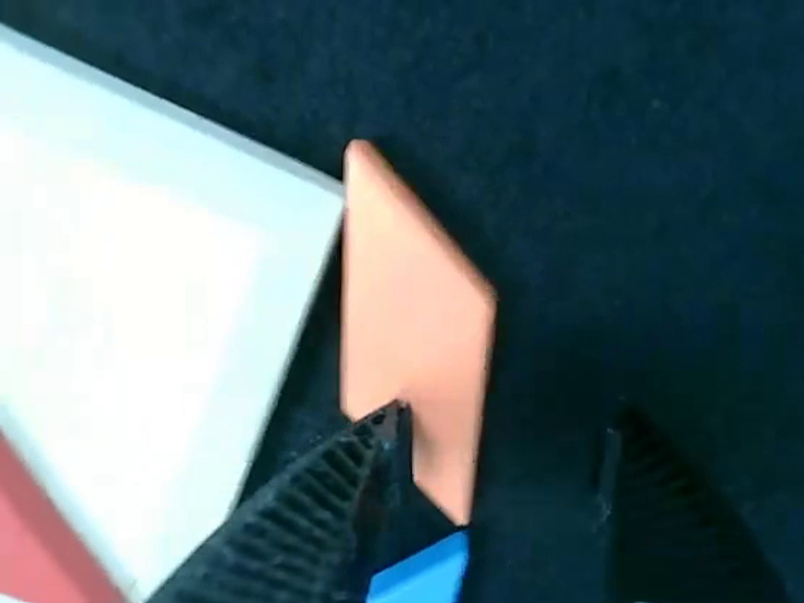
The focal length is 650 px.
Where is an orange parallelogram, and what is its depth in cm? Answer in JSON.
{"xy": [412, 327], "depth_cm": 12.3}
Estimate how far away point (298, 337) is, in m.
0.127
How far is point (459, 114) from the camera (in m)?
0.109
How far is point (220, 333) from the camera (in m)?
0.126
